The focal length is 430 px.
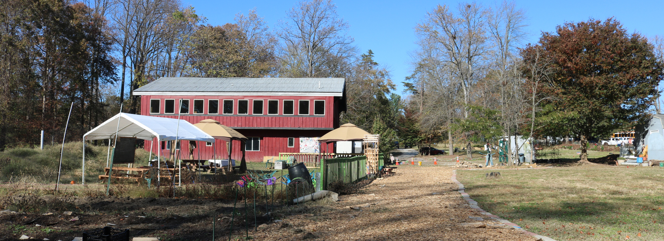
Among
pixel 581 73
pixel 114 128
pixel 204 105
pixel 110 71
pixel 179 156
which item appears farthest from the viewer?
pixel 110 71

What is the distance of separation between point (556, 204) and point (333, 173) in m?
5.22

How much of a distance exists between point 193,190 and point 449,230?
18.9 ft

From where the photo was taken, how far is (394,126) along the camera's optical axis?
59938 millimetres

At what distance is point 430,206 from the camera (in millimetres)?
8750

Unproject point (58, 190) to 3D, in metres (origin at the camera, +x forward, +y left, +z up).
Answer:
(9.27, 5.90, -1.51)

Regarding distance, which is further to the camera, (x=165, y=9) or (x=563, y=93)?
(x=165, y=9)

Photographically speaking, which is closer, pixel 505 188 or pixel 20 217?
pixel 20 217

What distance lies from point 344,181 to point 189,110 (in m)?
19.2

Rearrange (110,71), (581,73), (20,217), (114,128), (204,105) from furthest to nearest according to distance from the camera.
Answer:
(110,71) > (204,105) > (581,73) > (114,128) > (20,217)

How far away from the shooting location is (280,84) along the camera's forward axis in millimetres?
29578

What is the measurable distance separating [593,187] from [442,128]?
25.9 m

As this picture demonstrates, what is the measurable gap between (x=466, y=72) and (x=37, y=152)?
108 feet

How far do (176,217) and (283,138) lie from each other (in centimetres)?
2137

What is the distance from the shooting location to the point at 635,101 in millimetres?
23219

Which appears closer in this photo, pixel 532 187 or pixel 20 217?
pixel 20 217

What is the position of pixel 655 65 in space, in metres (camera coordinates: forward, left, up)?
(23.31, -17.59, 2.98)

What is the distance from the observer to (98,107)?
131ft

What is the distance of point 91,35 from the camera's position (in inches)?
1442

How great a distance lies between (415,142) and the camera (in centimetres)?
5512

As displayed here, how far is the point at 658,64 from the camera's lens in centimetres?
2344

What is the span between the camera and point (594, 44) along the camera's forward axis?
22.7 meters

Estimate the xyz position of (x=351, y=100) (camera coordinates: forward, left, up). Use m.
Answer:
(40.50, -1.88, 1.88)
